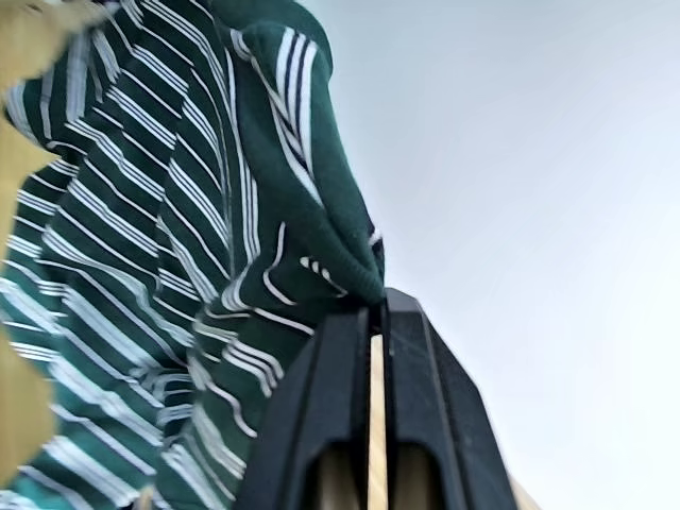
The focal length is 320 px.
The estimated depth of the point at (221, 121) from the camera is 16.2 cm.
The vector from the point at (91, 183) to the point at (74, 447) has a length of 17.9 cm.
The distance from the camera to the point at (74, 447) comes out to 21.0 cm.
The camera is separated from the point at (111, 394) by 22.6 cm.
From the viewpoint of this photo, the point at (299, 318) is 11.1 cm away.
Of the point at (363, 367) and the point at (91, 183), nearest the camera position is the point at (363, 367).
The real-world distance between the point at (33, 329) and the point at (221, 121) is approximately 22.1 cm.
